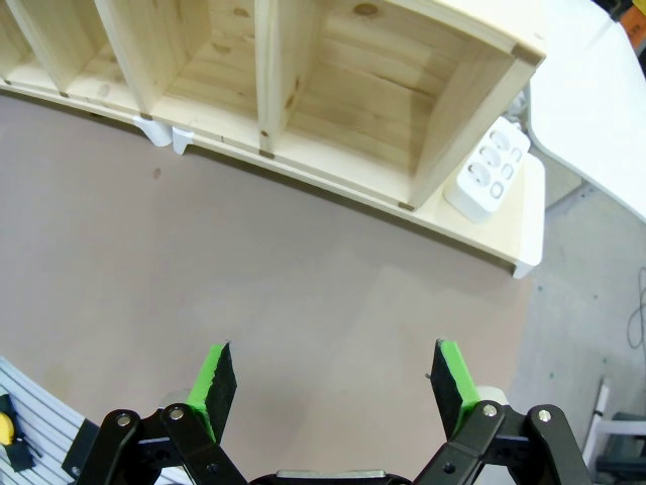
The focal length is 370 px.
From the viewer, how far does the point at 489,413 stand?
86 millimetres

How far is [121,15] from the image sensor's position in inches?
11.35

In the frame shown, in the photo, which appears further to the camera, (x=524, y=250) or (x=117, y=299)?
(x=524, y=250)

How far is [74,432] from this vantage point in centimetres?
47.1

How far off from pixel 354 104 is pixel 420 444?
0.470 metres

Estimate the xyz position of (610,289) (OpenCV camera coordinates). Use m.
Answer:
(1.551, 0.211, 1.534)

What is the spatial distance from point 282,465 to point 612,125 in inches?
41.43

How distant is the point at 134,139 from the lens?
50.3cm

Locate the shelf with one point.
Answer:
[304, 91]

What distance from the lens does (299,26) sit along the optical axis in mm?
321

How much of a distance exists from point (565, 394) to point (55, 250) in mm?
1890

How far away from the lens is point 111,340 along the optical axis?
0.412 m

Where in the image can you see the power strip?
[489, 181]

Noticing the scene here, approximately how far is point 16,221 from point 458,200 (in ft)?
2.206

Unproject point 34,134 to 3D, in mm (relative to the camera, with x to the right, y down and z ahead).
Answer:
(-519, -207, 484)

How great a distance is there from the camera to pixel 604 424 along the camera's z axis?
48.11 inches

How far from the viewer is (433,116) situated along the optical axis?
0.471 meters

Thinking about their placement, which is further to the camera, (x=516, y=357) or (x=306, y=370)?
(x=516, y=357)

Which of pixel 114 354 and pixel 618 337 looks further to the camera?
pixel 618 337
